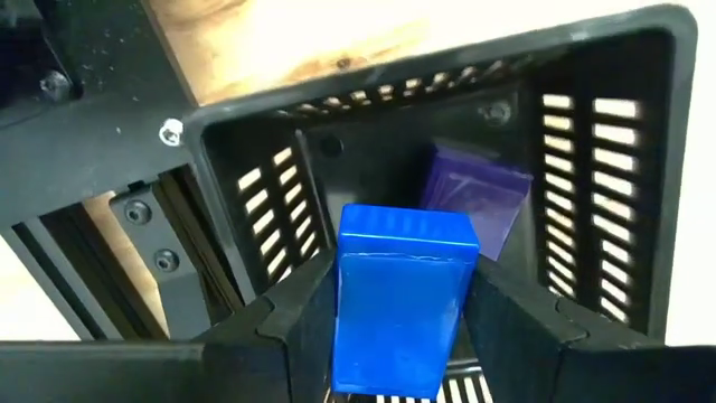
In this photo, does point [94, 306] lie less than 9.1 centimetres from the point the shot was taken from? No
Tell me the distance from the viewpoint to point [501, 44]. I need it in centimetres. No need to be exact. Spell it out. Eight centimetres
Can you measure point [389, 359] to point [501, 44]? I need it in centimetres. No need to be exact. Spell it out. Nine centimetres
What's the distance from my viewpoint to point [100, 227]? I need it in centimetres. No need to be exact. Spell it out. Seventeen centimetres
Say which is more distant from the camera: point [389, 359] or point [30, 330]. Point [30, 330]
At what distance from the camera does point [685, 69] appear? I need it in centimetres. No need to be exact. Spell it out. Eight centimetres
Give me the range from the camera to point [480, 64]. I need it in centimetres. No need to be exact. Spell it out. Nine centimetres
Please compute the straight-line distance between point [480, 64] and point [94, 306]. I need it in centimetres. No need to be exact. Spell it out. Nineteen centimetres
